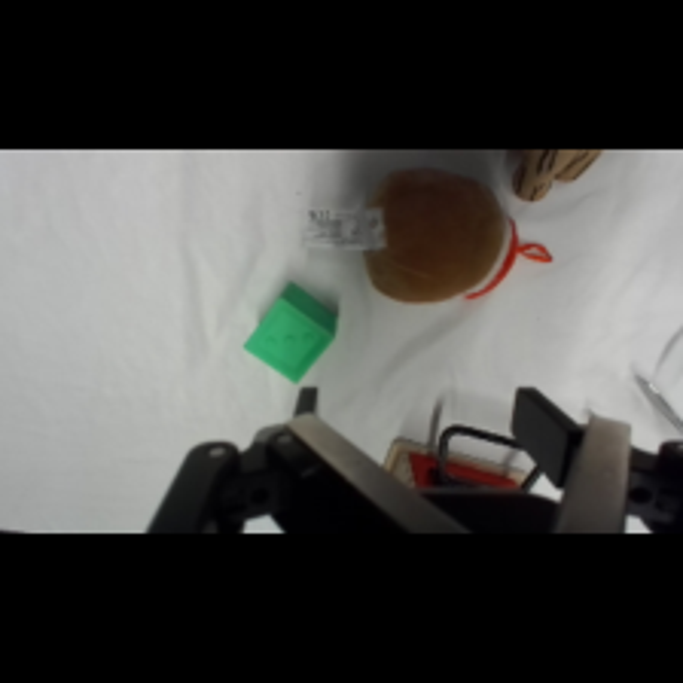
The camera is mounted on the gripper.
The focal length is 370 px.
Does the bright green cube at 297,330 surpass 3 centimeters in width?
Yes.

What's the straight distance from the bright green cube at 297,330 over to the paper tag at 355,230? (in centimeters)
Approximately 9.5 centimeters.

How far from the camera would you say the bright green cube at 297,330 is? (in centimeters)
Approximately 30.1 centimeters.

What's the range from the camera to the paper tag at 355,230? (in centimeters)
Approximately 25.0 centimeters.

